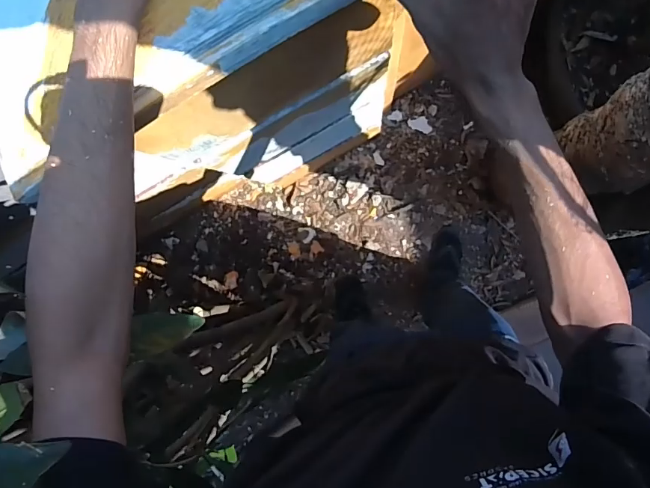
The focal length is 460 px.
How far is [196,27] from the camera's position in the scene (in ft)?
1.00

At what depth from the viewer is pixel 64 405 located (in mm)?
233

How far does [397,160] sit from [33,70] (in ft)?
4.07

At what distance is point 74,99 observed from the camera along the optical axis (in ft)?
0.82

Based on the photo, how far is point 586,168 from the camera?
41.4 centimetres

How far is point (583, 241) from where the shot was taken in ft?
1.03

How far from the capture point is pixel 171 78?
32.9 cm

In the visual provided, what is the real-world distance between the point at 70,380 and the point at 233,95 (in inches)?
16.03

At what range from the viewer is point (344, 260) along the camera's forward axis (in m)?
1.47

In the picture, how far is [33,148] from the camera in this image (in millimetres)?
325

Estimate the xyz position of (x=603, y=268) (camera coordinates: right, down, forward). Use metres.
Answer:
(0.219, 0.028, 0.315)

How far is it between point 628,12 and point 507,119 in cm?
113.7

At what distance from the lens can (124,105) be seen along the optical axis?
267 mm

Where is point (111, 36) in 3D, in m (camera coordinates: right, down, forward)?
(-0.134, -0.129, 0.246)

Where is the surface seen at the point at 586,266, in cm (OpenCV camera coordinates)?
(20.3, 2.6, 31.8)
